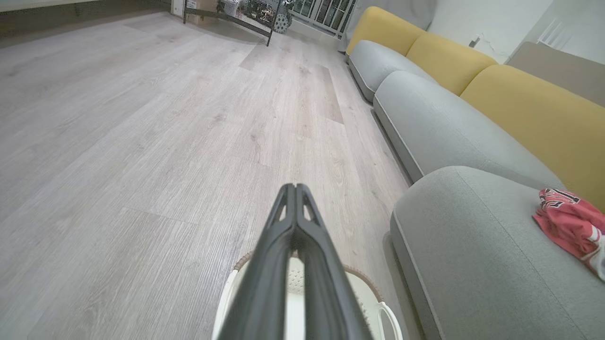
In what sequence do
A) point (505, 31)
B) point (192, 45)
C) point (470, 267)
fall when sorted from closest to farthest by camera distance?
point (470, 267) < point (192, 45) < point (505, 31)

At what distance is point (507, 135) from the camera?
3.742 feet

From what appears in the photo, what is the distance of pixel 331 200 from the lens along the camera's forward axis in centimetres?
83.2

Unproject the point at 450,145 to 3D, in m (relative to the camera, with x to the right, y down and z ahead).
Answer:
(0.615, -0.070, 0.941)

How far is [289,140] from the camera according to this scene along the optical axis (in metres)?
1.045

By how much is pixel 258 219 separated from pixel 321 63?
214.9cm

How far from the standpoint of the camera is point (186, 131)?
0.834 metres

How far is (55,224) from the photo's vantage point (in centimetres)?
46.3

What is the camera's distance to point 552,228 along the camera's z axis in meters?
0.436

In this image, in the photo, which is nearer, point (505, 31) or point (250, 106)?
point (250, 106)

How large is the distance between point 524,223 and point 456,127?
2.072 ft

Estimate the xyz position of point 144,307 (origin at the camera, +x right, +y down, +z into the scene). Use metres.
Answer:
(-0.293, 0.272, 0.418)

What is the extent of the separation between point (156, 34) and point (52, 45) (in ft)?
1.940

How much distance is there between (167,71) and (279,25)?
2193 mm

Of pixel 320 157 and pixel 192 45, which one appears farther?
pixel 192 45

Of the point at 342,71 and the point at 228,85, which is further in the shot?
the point at 342,71

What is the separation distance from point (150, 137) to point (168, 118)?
0.436 feet

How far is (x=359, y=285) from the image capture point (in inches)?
18.27

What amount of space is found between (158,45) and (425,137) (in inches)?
60.95

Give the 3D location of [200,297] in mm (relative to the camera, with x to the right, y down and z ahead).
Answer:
(-206, 277, 465)

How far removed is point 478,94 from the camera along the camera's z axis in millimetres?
1574

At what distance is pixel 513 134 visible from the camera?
4.133ft

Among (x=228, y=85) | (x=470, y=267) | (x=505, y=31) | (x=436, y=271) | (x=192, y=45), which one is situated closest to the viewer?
(x=470, y=267)
